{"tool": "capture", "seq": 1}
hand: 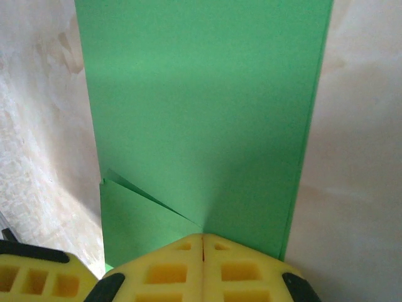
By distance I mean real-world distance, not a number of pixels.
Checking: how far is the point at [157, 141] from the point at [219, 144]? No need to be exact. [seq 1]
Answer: 1 inch
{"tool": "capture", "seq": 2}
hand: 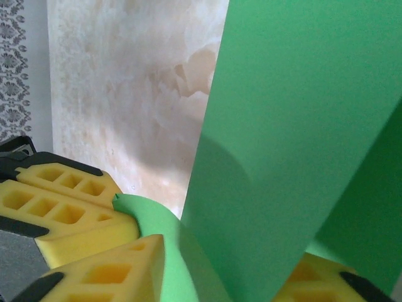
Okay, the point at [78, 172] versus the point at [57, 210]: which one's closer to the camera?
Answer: the point at [57, 210]
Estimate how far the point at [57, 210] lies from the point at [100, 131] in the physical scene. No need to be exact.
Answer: 8 inches
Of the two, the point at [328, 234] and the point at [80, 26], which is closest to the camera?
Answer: the point at [328, 234]
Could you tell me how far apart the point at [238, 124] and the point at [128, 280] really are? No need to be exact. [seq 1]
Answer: 2 inches
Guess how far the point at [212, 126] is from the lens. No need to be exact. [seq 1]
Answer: 3 inches
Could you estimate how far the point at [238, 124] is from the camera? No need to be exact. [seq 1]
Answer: 3 inches
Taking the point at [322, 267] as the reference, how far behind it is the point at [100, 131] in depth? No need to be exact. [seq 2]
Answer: 9 inches
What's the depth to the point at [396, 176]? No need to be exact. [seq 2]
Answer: 3 inches
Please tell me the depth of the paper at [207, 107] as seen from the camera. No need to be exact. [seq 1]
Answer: 3 inches
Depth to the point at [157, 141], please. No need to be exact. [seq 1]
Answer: 4 inches
